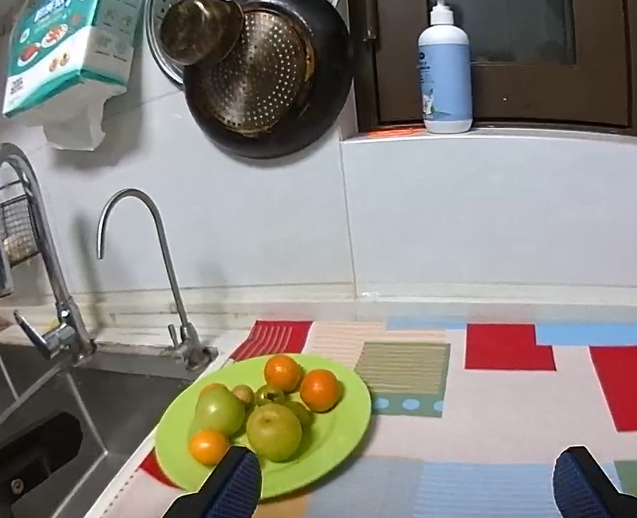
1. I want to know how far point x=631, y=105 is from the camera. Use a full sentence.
The range from the camera to point x=631, y=105 is 0.437 metres.
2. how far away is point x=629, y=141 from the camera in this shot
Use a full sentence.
Seen from the camera, point x=629, y=141 lies at a depth of 0.410 metres.
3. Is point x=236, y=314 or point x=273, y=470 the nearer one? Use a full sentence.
Looking at point x=236, y=314 and point x=273, y=470, the camera sits closer to point x=273, y=470.
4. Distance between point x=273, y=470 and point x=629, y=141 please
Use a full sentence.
The straight-line distance between point x=273, y=470 and point x=629, y=141 is 0.529 metres.
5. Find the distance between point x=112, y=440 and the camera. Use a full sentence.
Point x=112, y=440 has a depth from the camera of 0.458 metres.
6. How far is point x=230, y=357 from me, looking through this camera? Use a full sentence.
Point x=230, y=357 sits 0.535 metres from the camera.
